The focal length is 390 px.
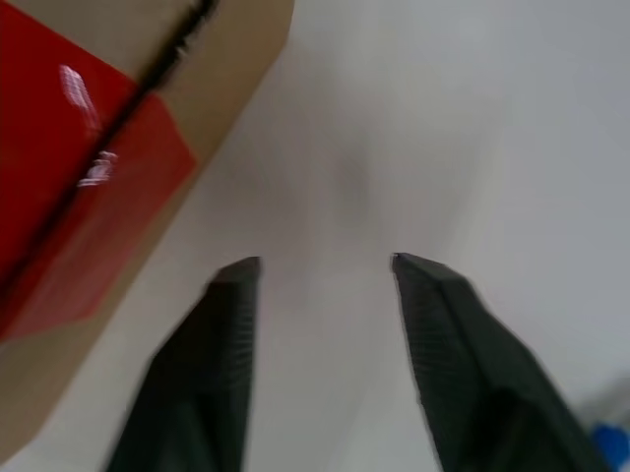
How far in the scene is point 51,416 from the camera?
0.12 metres

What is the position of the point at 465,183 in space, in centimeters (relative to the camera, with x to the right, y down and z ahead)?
(5.4, -1.8, 13.4)

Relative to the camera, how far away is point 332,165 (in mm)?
133

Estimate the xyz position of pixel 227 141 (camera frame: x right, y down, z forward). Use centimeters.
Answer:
(-2.8, -3.2, 13.0)

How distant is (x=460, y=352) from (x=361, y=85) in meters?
0.10

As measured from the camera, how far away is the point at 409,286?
0.292 ft

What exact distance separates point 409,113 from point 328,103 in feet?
0.10

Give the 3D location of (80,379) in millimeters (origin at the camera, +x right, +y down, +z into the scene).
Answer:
(-70, 44, 118)

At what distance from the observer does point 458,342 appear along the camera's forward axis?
0.208 ft

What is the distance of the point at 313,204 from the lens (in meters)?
0.13

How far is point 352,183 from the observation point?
13.2cm

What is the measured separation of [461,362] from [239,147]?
0.10 meters

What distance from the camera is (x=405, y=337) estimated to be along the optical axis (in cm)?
10.0

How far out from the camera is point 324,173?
132 millimetres

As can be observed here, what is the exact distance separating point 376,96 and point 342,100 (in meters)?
0.01

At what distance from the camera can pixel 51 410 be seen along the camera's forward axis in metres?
0.12
